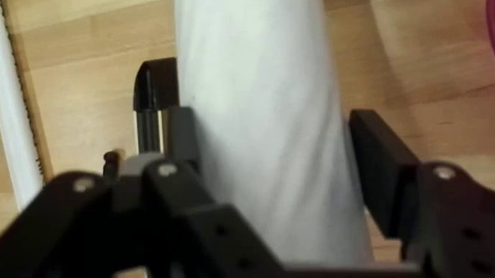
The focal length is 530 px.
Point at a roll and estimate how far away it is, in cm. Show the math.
Pixel: (253, 20)
Opposite edges: (176, 53), (329, 41)
Size in pixels = √((329 − 176)² + (53 − 41)²) = 153 px
True size ≈ 4.6 cm
Distance = focal length × true size / size in pixels = 530 × 4.6 / 153 = 15.9 cm
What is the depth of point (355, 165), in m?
0.15
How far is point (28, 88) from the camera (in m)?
0.36
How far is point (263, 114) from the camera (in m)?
0.14
